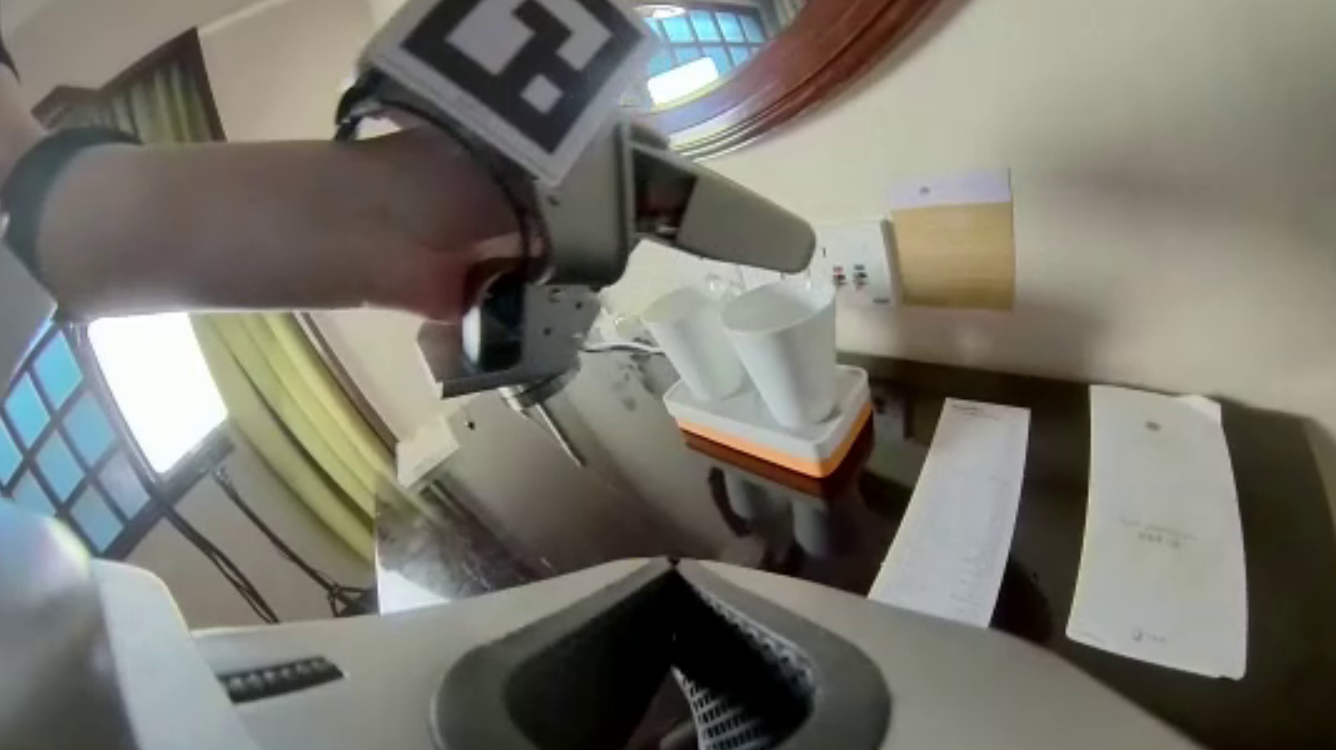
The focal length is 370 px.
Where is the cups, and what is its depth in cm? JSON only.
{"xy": [781, 341], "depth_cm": 23.4}
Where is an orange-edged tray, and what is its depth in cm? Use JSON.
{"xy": [776, 436], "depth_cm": 28.6}
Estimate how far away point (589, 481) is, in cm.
38.7
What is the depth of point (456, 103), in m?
0.07
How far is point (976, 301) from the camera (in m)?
0.28
